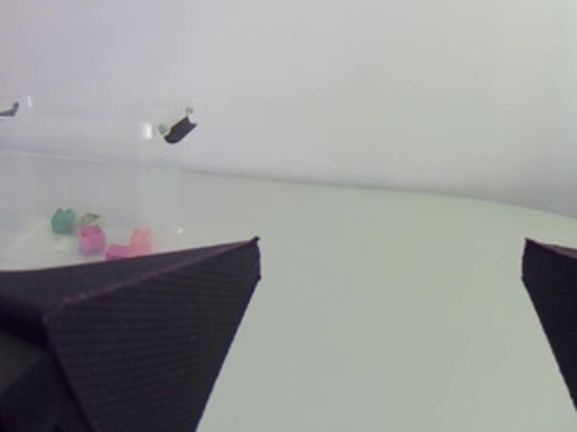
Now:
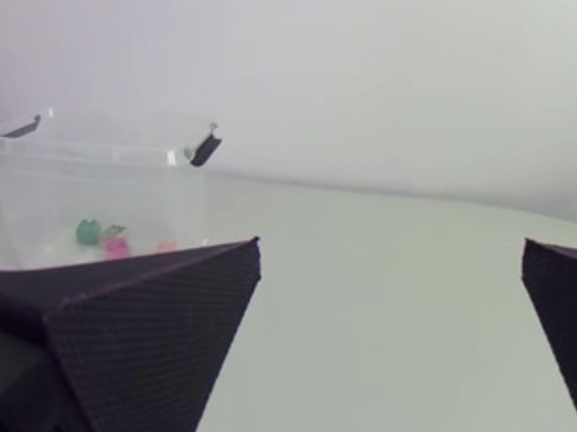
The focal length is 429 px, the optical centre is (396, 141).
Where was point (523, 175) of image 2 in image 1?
[499, 168]
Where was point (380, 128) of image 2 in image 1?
[355, 123]
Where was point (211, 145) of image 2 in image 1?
[186, 127]
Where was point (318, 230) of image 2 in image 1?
[294, 222]
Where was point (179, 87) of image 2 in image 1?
[155, 85]
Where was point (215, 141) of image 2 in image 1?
[190, 124]
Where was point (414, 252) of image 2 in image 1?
[391, 241]
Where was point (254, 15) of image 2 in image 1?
[230, 13]
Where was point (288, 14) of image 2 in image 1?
[263, 10]
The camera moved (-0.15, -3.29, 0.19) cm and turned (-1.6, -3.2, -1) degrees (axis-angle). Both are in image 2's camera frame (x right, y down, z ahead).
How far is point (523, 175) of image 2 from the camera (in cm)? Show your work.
Same point in image 1: (499, 168)
Lens distortion: small
Without the rotation = (499, 168) rotated by (1.6, 3.2, 1) degrees = (524, 158)
Parallax in y = 158 − 175 = -17 px
Pixels from centre = 158 − 141 = 17 px
Depth = (focal length × move down − pixels from centre × move ahead) / parallax = (429 × (-3.29) − 17 × 0.19) / (-17) = (-1411.41 − 3.23) / (-17) = -1414.64 / (-17) = 83.2 cm
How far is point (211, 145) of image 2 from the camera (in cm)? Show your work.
Same point in image 1: (186, 127)
Lens distortion: too large to triangulate
Depth ≈ 44.2 cm
